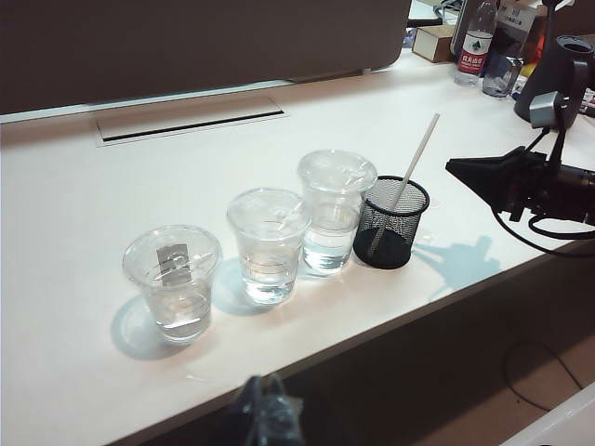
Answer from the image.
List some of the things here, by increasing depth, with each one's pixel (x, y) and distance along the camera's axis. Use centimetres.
- clear plastic cup: [174, 267], 43.0 cm
- clear plastic cup: [269, 225], 46.1 cm
- clear plastic cup: [335, 182], 48.3 cm
- black mesh pen holder: [384, 239], 56.1 cm
- clear glass mug: [501, 74], 109.7 cm
- plastic water bottle: [473, 54], 110.8 cm
- cardboard box: [430, 43], 128.6 cm

